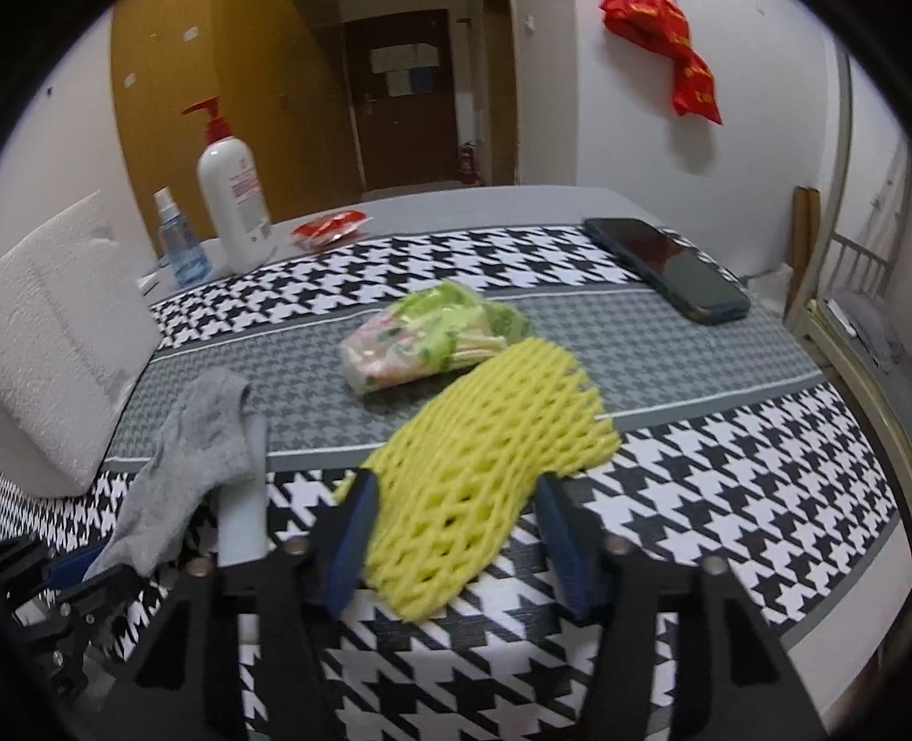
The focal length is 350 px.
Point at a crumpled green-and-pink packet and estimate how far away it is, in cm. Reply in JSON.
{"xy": [422, 337], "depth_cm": 15.2}
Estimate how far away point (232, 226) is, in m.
0.26
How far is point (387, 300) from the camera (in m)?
0.23
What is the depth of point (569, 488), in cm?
12.7
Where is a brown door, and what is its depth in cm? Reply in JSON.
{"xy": [405, 92], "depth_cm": 251.8}
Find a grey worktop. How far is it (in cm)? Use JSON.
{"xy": [456, 200], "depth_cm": 38.2}
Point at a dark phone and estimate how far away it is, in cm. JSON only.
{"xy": [673, 268], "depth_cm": 22.3}
